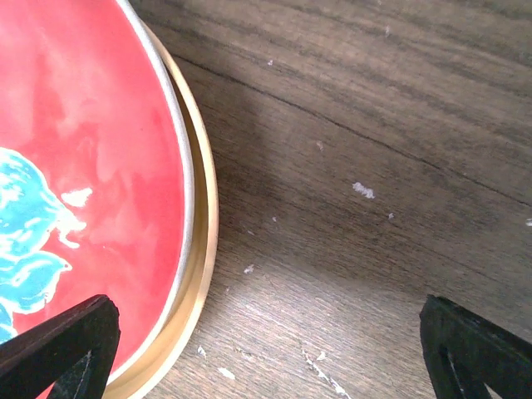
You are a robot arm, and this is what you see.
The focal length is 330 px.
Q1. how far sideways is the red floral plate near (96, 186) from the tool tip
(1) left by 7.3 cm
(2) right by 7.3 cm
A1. (1) left by 7.3 cm

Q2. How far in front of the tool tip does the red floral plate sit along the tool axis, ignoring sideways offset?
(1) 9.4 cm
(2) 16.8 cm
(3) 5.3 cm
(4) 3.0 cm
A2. (3) 5.3 cm

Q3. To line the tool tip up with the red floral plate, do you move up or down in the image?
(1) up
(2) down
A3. (1) up

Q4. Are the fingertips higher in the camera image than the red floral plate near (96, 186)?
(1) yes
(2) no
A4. (2) no

